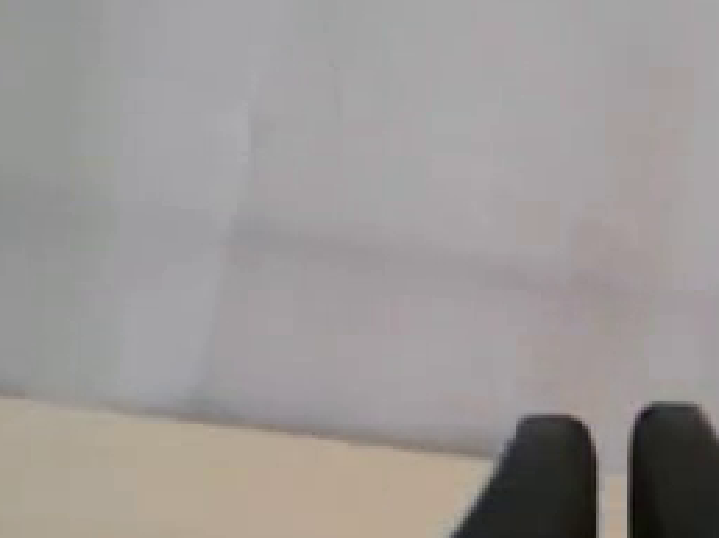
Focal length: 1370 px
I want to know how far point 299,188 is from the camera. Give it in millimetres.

713mm

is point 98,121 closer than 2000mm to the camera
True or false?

true

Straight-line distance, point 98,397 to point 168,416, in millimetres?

40mm

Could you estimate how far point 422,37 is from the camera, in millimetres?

679mm

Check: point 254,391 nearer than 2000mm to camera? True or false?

true

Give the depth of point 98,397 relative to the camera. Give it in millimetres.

768mm

